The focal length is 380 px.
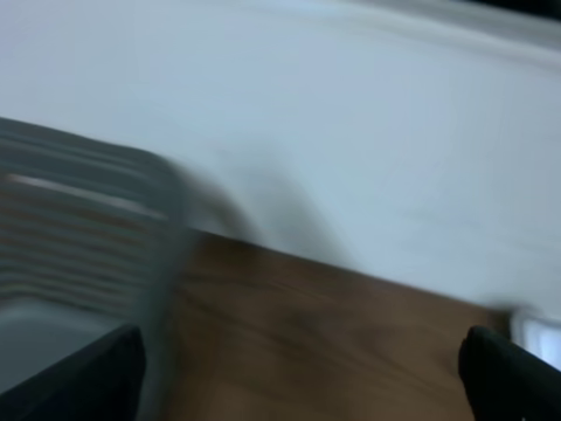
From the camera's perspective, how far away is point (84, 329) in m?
0.457

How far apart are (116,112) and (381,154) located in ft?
1.092

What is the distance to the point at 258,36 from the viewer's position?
37.2cm

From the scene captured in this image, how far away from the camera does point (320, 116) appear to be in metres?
0.411

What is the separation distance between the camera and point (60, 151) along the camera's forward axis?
317 mm

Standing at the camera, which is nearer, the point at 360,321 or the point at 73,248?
the point at 73,248

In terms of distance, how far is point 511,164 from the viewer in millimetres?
380

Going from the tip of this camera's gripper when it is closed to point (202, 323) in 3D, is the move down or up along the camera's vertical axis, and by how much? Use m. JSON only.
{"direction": "down", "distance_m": 0.117}

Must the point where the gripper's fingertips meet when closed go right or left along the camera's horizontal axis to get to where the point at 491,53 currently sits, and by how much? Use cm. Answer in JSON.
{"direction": "right", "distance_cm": 18.1}

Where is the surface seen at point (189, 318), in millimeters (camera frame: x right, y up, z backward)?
(-121, -145, -515)

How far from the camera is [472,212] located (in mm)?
433

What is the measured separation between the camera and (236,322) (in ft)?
1.695

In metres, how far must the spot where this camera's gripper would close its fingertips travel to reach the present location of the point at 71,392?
0.049

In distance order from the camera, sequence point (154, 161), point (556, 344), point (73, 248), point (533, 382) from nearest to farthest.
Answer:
point (533, 382) < point (154, 161) < point (73, 248) < point (556, 344)

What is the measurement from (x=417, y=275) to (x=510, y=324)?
15.8 centimetres

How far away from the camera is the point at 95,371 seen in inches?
2.99

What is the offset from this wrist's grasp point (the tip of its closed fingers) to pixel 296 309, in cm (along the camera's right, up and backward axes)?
(1.8, -10.6, -44.2)

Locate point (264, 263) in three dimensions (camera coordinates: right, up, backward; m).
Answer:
(-0.023, -0.082, -0.586)

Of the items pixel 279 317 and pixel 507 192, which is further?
pixel 279 317

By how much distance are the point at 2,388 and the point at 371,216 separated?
45.0cm

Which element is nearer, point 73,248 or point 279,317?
point 73,248

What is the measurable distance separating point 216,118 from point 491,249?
0.375m

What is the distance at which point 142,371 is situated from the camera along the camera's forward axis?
0.098 m

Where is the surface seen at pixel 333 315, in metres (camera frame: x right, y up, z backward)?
(0.076, -0.149, -0.536)

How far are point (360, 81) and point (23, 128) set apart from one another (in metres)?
0.300

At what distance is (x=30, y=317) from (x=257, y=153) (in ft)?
1.083

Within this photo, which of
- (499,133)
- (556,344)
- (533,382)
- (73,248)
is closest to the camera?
(533,382)
